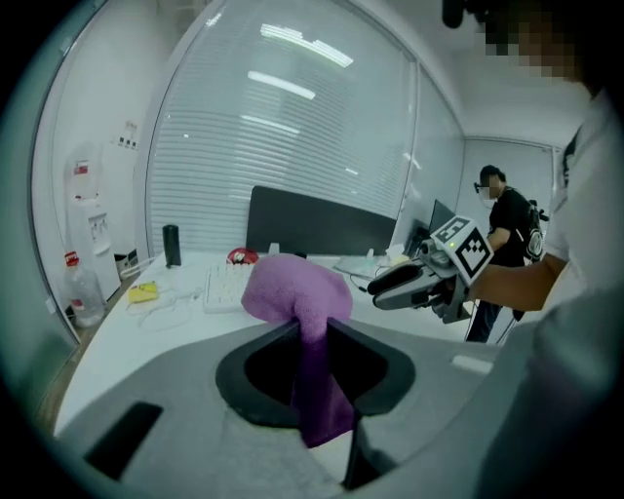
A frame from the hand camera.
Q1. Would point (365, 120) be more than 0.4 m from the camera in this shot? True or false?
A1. True

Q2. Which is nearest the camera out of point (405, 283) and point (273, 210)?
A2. Point (405, 283).

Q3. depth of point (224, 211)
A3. The depth is 0.474 m.

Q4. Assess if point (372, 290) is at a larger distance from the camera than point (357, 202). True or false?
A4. False

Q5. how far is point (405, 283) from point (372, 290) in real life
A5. The distance is about 0.082 m.

